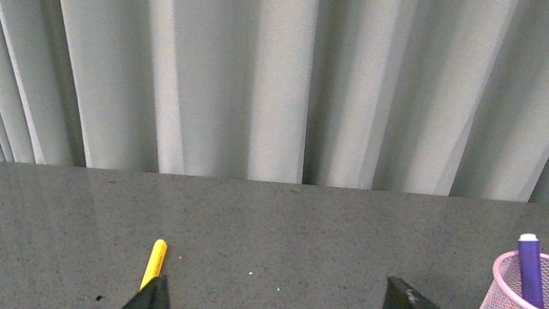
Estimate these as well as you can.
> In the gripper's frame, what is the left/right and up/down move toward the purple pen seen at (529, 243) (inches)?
Right: 9.8 in and down: 5.6 in
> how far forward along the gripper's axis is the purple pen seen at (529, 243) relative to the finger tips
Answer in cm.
Around 22.0 cm
